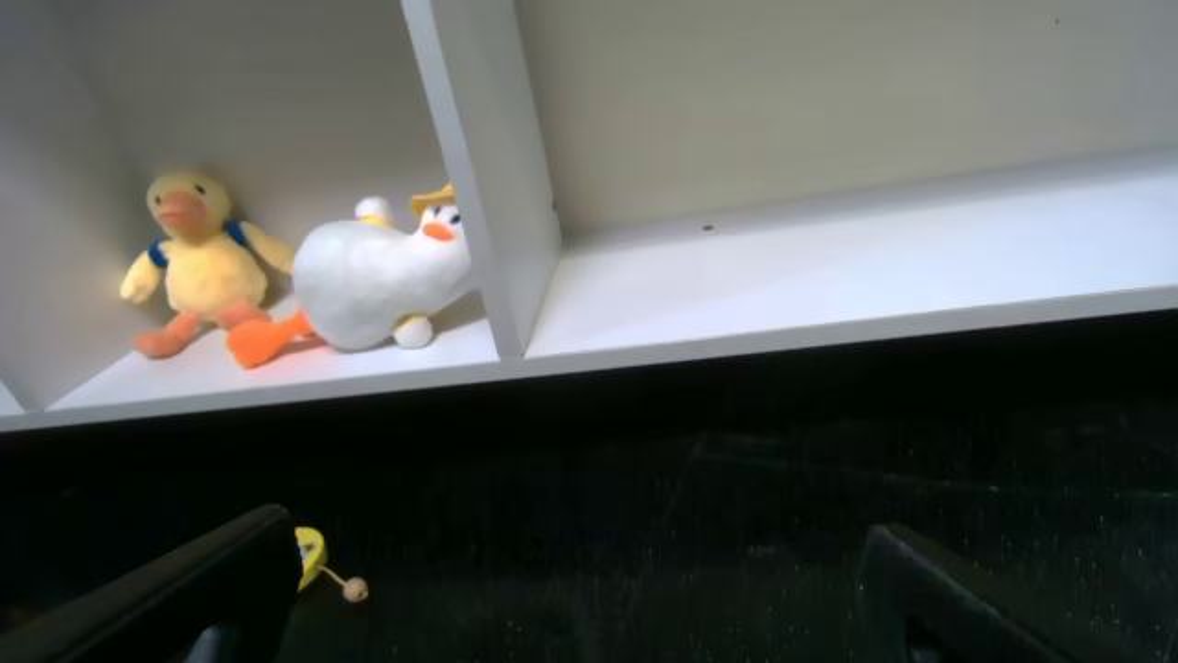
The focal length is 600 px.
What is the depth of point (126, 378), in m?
0.393
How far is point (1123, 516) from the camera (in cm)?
27.2
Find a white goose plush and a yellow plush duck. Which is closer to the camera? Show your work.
White goose plush: pixel (378, 277), depth ~ 33.6 cm
Yellow plush duck: pixel (214, 282), depth ~ 42.3 cm
Compare the depths: 33.6 < 42.3
Answer: white goose plush
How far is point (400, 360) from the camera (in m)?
0.345
